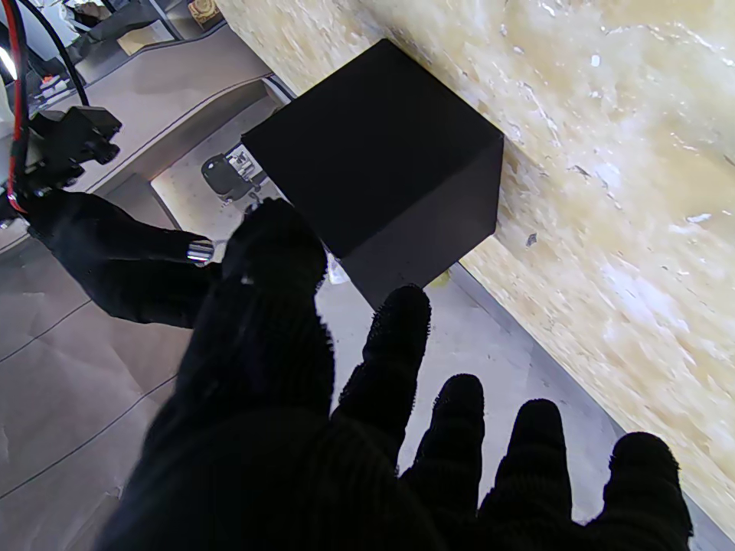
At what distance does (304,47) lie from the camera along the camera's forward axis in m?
0.566

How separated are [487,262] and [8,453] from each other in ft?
2.359

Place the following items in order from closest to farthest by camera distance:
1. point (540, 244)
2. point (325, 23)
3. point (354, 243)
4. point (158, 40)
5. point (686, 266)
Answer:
point (686, 266), point (354, 243), point (540, 244), point (325, 23), point (158, 40)

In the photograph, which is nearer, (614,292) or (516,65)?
(516,65)

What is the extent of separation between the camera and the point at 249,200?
2.759 feet

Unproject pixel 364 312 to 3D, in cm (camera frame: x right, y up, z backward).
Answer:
(-0.2, -5.8, -66.1)

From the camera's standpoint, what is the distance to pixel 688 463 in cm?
37.0

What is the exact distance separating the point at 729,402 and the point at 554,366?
0.318 m

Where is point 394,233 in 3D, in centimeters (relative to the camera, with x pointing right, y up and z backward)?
(2.0, 2.9, -29.5)

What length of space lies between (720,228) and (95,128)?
15.10 inches

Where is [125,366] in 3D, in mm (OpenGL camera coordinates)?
(-367, -139, -676)

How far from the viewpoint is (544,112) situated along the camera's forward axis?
23.8 centimetres

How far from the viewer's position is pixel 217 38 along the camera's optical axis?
1035 millimetres

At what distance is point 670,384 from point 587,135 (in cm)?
22.2

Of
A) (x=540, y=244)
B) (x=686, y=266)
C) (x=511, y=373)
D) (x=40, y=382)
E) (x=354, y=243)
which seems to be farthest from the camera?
(x=40, y=382)

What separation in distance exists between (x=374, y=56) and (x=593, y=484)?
56.2 centimetres

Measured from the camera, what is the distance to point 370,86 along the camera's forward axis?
1.092ft

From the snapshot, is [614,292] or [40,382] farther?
[40,382]

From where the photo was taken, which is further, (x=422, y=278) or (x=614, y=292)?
(x=422, y=278)

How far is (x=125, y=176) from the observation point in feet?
2.987

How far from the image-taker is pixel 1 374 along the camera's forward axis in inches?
28.08

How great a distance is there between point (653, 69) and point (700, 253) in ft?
0.326

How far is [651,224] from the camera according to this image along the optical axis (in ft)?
0.720
